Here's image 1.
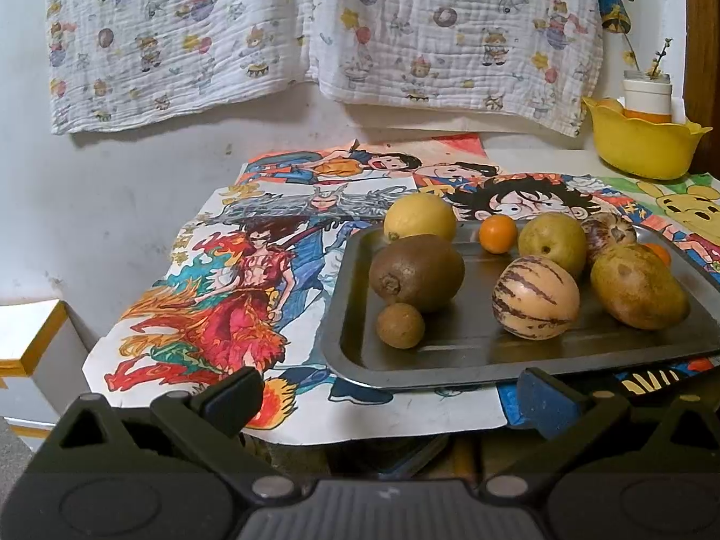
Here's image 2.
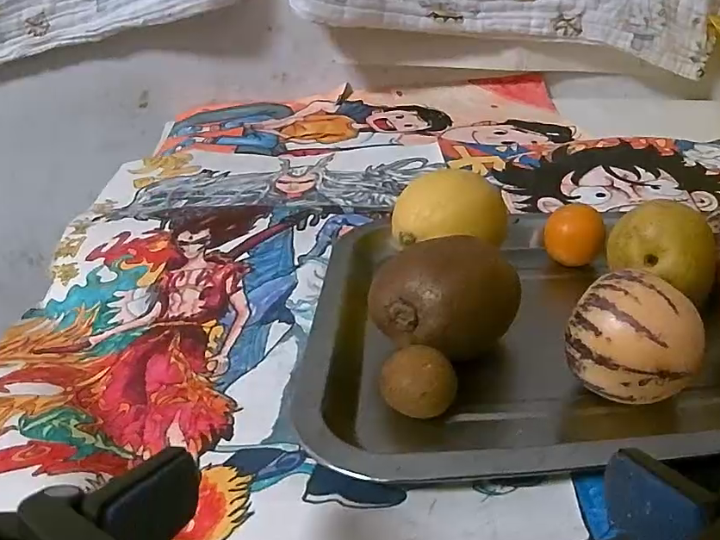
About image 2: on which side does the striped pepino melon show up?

right

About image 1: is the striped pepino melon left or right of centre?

right

